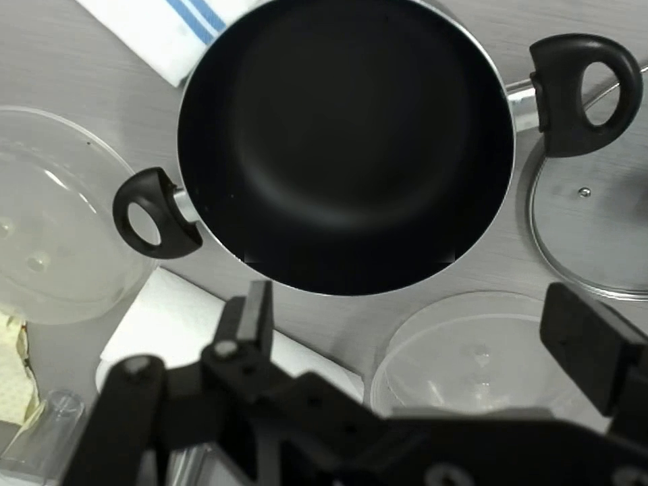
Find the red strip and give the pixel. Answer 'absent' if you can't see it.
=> absent
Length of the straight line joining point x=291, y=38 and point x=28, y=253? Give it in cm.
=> Approx. 38.8cm
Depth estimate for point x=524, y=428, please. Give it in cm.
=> Approx. 9.6cm
